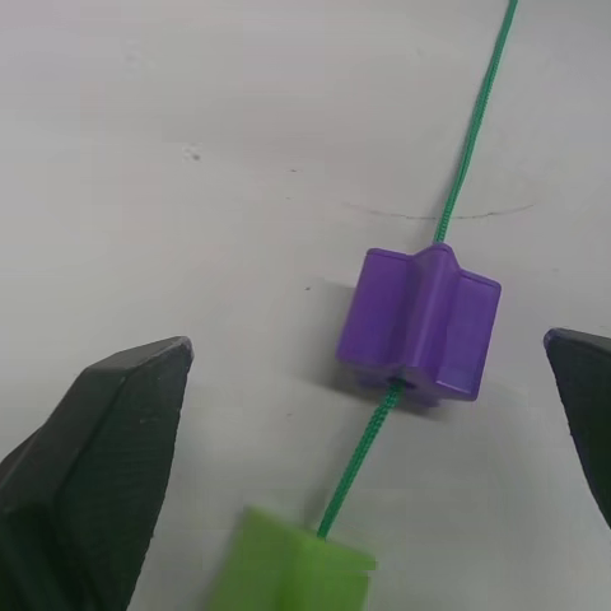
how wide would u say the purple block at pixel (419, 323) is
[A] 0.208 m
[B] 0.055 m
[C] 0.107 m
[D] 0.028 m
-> D
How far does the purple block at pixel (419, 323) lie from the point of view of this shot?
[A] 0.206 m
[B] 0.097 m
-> B
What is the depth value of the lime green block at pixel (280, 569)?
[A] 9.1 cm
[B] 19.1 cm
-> A
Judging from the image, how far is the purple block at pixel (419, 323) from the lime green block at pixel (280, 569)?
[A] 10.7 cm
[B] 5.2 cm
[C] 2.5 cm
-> B
